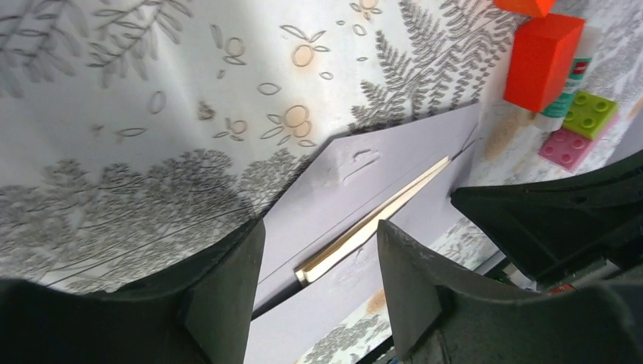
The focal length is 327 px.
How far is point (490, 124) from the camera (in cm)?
23.3
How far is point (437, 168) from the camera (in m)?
0.222
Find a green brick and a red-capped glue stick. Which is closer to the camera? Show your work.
Green brick: pixel (590, 113), depth ≈ 28.6 cm
Red-capped glue stick: pixel (558, 88), depth ≈ 20.6 cm
Comparison: 20.6 < 28.6
Closer to the camera: red-capped glue stick
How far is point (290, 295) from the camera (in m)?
0.203
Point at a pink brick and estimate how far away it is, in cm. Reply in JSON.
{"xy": [565, 146], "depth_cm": 31.0}
